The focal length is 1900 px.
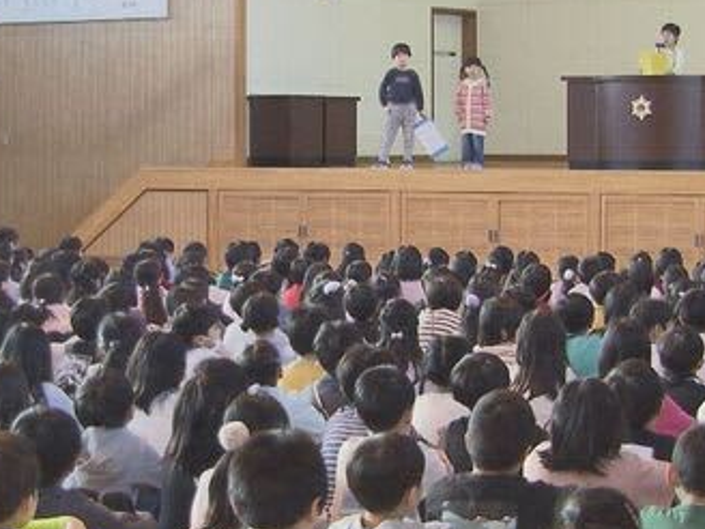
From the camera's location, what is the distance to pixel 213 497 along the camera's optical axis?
4.17 meters

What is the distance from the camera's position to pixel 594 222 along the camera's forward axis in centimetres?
1517

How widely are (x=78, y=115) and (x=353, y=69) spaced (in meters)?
2.62

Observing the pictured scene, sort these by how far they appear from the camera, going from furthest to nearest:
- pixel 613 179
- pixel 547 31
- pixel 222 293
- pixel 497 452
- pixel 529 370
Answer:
pixel 547 31 → pixel 613 179 → pixel 222 293 → pixel 529 370 → pixel 497 452

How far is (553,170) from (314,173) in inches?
79.5

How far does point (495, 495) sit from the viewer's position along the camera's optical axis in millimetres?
4349

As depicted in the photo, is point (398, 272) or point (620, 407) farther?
point (398, 272)

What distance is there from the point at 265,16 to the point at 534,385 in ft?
38.4

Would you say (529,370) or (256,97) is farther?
(256,97)

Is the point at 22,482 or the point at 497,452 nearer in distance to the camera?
the point at 22,482

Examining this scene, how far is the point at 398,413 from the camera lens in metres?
4.82

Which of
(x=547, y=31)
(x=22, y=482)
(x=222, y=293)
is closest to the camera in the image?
(x=22, y=482)

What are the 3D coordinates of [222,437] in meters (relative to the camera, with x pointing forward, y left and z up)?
(4.42, 0.30, -0.40)

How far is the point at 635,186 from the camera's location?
14990mm

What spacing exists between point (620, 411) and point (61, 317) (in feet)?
13.6

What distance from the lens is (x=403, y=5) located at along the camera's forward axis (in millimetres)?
18583

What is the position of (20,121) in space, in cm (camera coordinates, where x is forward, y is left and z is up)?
(1813, 316, 136)

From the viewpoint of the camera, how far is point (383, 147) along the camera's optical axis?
54.8 ft

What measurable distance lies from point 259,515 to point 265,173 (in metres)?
12.5

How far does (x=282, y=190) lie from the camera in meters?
16.1

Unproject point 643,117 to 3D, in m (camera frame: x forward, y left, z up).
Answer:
(15.07, -2.31, 1.17)

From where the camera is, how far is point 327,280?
28.8 ft

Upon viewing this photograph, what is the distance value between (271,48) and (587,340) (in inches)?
408
